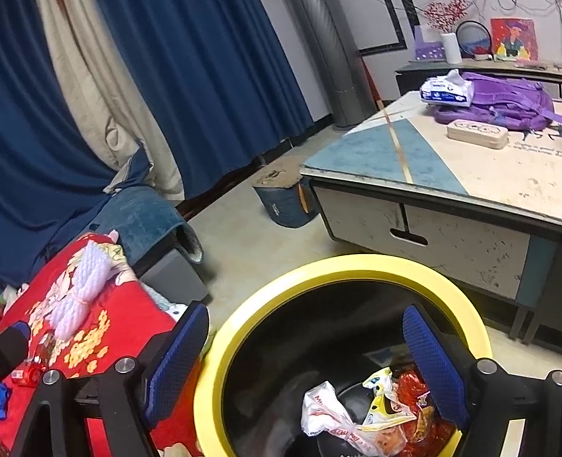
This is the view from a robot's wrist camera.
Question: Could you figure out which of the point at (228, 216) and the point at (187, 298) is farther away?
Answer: the point at (228, 216)

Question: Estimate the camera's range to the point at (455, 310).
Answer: 0.20 metres

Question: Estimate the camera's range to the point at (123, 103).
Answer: 1.38 metres

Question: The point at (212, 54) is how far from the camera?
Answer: 1.65 metres

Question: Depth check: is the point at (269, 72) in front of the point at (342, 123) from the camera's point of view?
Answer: yes

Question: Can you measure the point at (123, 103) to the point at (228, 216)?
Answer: 0.96 metres

